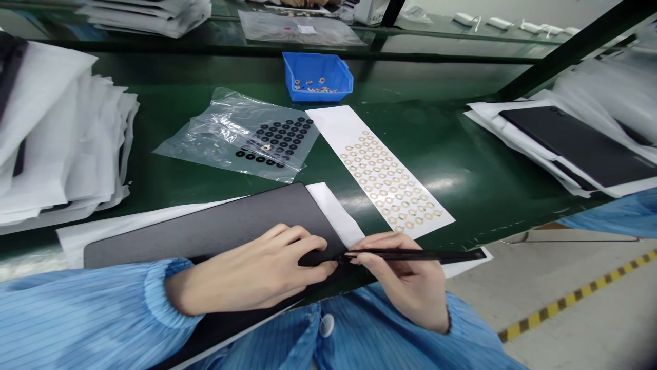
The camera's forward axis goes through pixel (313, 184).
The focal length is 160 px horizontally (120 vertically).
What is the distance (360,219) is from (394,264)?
71mm

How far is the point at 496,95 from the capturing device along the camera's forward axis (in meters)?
0.421

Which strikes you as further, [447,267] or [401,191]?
[447,267]

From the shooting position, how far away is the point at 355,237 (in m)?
0.197

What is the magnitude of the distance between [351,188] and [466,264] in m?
0.779

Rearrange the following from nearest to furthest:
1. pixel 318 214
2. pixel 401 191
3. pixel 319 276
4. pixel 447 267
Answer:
pixel 319 276 → pixel 318 214 → pixel 401 191 → pixel 447 267

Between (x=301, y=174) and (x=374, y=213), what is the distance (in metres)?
0.127

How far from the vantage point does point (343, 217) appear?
206 millimetres

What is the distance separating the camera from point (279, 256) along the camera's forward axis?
0.131 metres

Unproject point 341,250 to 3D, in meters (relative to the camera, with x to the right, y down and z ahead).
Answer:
(0.033, 0.103, 0.186)

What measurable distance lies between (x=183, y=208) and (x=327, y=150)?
8.85 inches

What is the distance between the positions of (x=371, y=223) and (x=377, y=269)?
0.080m

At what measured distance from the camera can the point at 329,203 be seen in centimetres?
21.6

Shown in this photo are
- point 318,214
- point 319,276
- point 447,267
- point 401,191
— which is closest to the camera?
point 319,276

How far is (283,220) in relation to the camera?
19.2 cm

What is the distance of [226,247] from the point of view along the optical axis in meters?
0.170

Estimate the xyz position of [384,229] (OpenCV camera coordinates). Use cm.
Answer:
(9.5, 8.0, 21.3)

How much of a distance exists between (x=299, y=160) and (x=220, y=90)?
0.722ft

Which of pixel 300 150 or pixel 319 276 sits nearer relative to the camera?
pixel 319 276

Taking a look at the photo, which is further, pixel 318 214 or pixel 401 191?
pixel 401 191

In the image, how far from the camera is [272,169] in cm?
23.6

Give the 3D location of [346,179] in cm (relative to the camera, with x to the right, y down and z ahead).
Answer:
(5.1, -0.9, 24.3)

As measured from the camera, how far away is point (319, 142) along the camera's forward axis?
27.7cm
